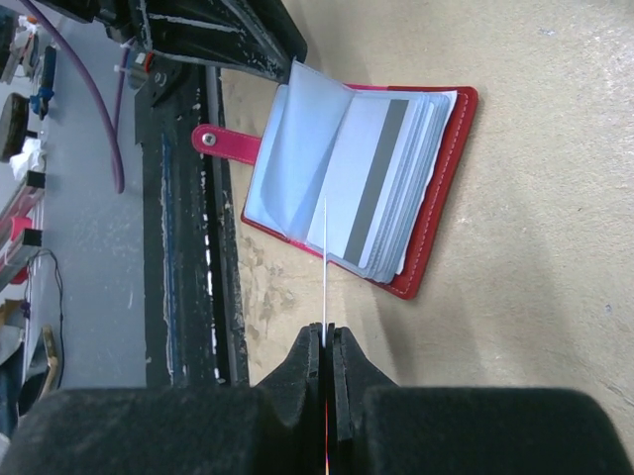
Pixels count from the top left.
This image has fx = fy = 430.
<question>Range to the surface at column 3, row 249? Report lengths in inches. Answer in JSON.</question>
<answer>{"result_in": 33.4}</answer>
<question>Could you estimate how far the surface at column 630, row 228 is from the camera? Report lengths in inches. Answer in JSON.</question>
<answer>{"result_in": 5.9}</answer>
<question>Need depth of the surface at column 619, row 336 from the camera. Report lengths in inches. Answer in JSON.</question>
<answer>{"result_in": 5.8}</answer>
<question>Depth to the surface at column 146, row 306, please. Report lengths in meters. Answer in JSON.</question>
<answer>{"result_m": 0.415}</answer>
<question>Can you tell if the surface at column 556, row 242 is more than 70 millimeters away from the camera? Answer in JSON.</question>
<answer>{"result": true}</answer>
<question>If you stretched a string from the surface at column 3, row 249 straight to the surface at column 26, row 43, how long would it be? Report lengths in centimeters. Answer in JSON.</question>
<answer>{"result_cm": 85.4}</answer>
